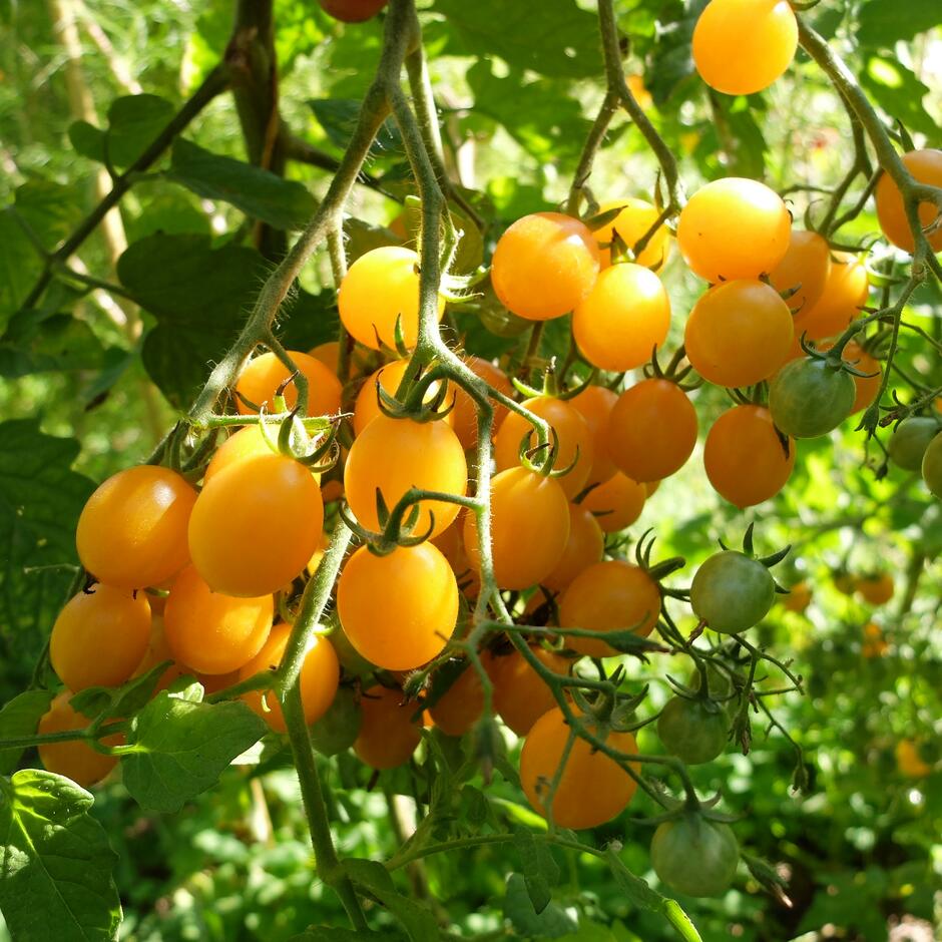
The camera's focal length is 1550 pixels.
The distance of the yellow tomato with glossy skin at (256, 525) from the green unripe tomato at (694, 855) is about 0.094m.
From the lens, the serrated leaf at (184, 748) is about 0.278m away.
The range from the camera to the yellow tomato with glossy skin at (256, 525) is 0.264m.
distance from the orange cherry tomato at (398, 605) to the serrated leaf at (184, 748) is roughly 0.048m
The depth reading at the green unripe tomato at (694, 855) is 0.265m.
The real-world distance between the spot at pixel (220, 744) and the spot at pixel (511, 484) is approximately 0.071m.
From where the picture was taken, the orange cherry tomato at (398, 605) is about 0.267m away.
